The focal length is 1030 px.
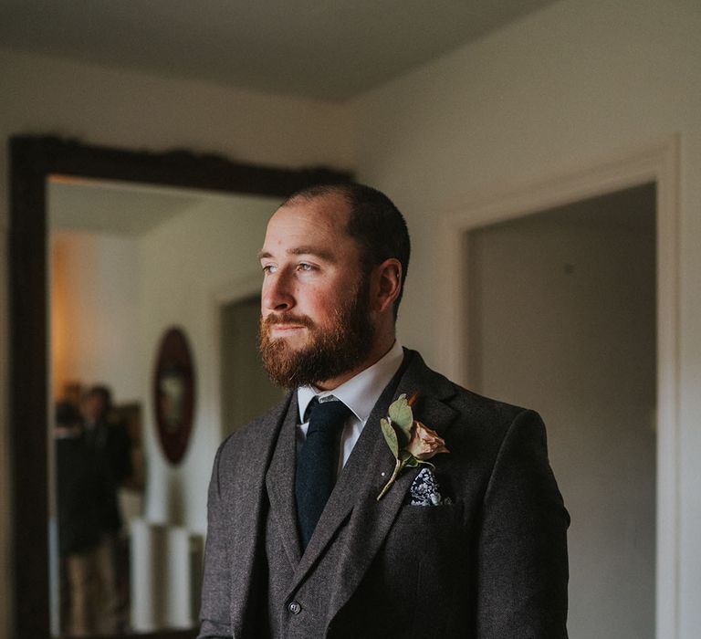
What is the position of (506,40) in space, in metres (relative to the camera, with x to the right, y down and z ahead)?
(0.56, -1.00, 3.67)

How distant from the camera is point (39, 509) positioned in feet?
12.2

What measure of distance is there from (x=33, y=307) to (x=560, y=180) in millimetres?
1932

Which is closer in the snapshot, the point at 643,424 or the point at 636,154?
the point at 636,154

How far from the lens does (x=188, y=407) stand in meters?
4.19

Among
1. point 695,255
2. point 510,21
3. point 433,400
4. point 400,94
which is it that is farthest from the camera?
point 400,94

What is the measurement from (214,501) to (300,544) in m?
0.30

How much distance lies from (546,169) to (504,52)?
506mm

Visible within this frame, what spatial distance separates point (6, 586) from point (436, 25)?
2533 mm

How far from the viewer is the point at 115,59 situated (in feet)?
12.9

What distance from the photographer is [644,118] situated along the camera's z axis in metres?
3.07

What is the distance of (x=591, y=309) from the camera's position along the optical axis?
13.6ft

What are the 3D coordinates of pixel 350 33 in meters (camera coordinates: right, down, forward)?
(0.00, -1.02, 3.67)

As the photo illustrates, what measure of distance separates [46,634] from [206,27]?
2242 mm

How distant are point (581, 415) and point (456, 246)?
84 centimetres

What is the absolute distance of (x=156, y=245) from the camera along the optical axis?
4098 millimetres

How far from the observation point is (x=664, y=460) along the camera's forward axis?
299 cm

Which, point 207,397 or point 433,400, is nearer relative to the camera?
point 433,400

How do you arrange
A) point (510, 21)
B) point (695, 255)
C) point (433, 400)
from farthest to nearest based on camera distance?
point (510, 21), point (695, 255), point (433, 400)

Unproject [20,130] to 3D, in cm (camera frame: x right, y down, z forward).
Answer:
(-123, -71, 384)

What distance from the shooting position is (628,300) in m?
4.20

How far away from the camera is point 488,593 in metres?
1.50
